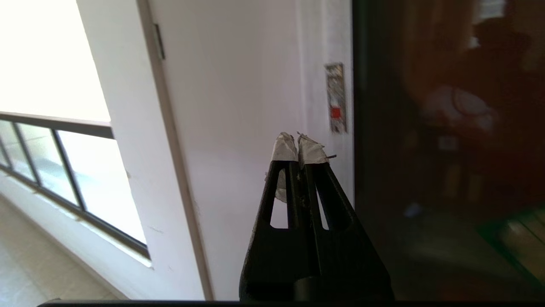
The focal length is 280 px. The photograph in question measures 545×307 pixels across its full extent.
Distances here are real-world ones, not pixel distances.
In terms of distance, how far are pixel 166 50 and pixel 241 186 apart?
1.495 ft

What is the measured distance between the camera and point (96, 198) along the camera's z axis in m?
1.757

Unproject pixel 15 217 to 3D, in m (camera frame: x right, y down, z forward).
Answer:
(-2.925, 0.671, 3.086)

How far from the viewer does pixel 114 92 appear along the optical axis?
1026 millimetres

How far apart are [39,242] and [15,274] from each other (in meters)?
0.377

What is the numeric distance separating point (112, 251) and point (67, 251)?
111.2 cm

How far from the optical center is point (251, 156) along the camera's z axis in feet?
2.463

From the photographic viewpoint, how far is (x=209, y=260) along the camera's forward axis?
106.2 cm

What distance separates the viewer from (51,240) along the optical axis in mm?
2571

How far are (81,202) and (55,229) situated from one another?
0.724m

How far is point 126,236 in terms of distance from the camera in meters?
1.603

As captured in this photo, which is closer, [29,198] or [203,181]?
[203,181]

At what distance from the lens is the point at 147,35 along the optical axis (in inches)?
32.54

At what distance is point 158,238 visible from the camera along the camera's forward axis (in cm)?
118.0

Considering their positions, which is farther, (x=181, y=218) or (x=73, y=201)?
(x=73, y=201)

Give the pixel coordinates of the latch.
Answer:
[336, 112]

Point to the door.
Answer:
[447,149]

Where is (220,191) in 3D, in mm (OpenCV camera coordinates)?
(-168, 108, 876)

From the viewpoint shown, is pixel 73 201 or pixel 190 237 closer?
pixel 190 237
